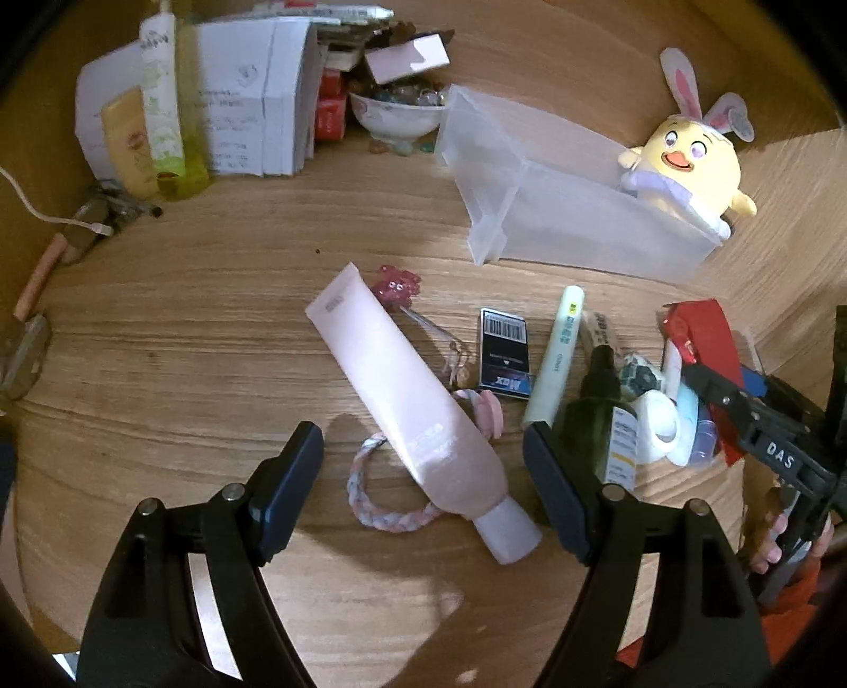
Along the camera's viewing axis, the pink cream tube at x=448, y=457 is 0.116 meters out.
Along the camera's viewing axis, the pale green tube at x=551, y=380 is 0.149 meters out.
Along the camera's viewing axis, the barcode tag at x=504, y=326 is 0.171 meters out.
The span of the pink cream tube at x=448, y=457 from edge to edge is 0.030 meters.
